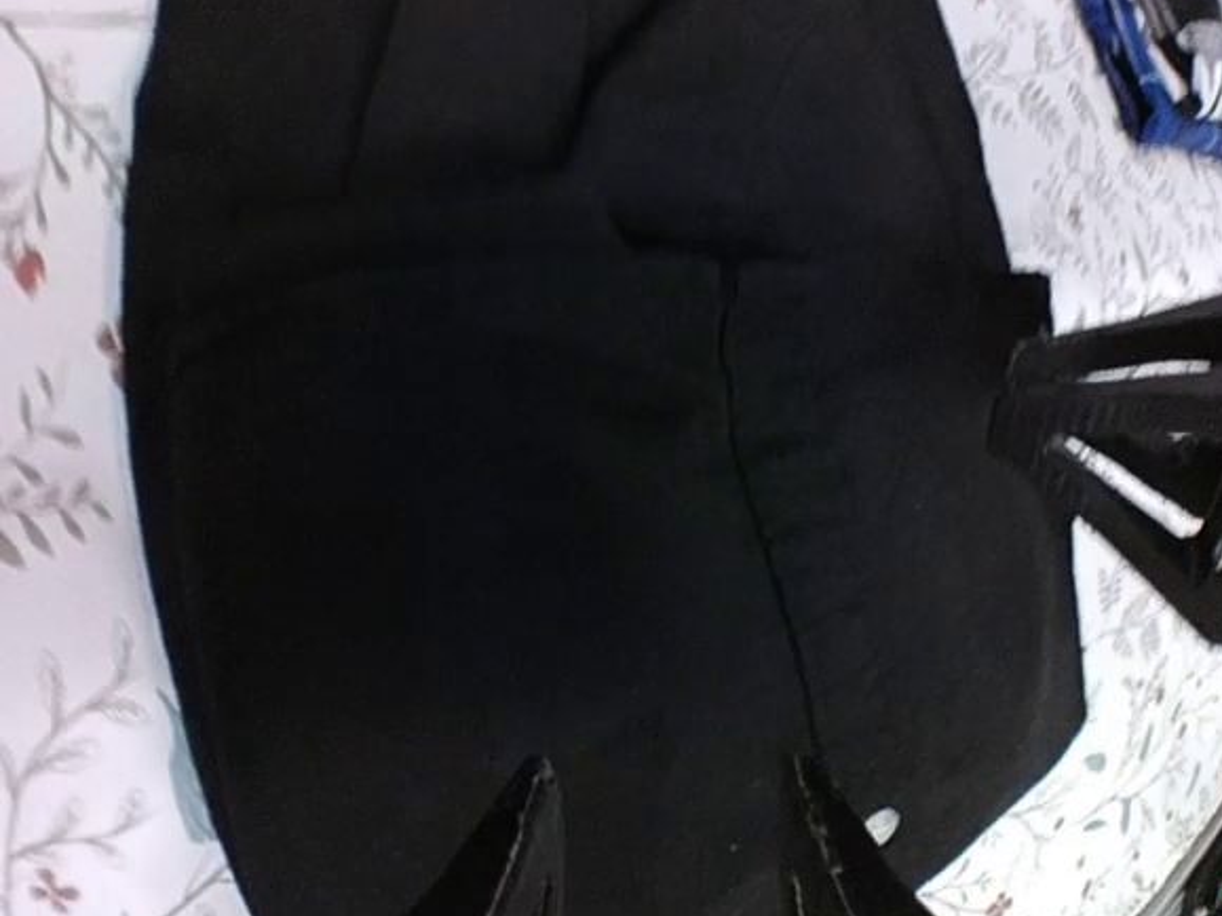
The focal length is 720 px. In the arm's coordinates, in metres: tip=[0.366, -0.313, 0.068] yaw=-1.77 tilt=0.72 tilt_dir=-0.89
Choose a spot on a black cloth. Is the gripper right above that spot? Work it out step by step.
Black cloth: pixel (575, 317)
Where the gripper would land: (544, 692)
Offset right in the image: about 0.006 m
Offset up in the image: about 0.079 m
Image right, in the arm's axes = (cos(yaw), sin(yaw)) = (cos(-1.77), sin(-1.77)) = (-0.198, -0.980)
Image up, in the arm's axes = (-sin(yaw), cos(yaw)) = (0.980, -0.198)
Move = offset right * image right + offset up * image up = 0.006 * (-0.198, -0.980) + 0.079 * (0.980, -0.198) = (0.076, -0.022) m
Goal = tip + move = (0.366, -0.313) + (0.076, -0.022) = (0.442, -0.335) m
Distance to move = sqrt(0.076^2 + (-0.022)^2) = 0.079 m
Lined up (within 0.02 m)? 0.079 >= 0.02, so no
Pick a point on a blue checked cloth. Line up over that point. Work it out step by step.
Blue checked cloth: pixel (1151, 117)
Where the gripper would land: (544, 692)
Offset right in the image: about 0.327 m
Offset up in the image: about 0.238 m
Image right, in the arm's axes = (cos(yaw), sin(yaw)) = (cos(-1.77), sin(-1.77)) = (-0.198, -0.980)
Image up, in the arm's axes = (-sin(yaw), cos(yaw)) = (0.980, -0.198)
Move = offset right * image right + offset up * image up = 0.327 * (-0.198, -0.980) + 0.238 * (0.980, -0.198) = (0.168, -0.368) m
Goal = tip + move = (0.366, -0.313) + (0.168, -0.368) = (0.534, -0.681) m
Distance to move = sqrt(0.168^2 + (-0.368)^2) = 0.405 m
Already lined up (within 0.02 m)? 0.405 >= 0.02, so no
